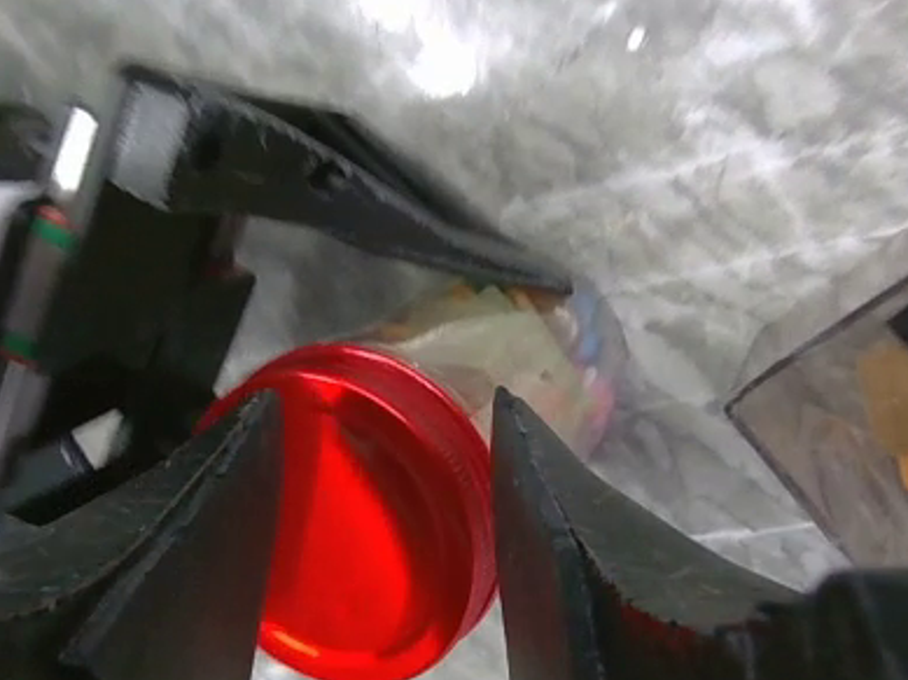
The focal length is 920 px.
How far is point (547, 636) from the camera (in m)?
0.081
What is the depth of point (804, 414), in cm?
24.4
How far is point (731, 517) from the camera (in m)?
0.259
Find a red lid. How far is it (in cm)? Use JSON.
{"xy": [383, 559], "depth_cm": 16.3}
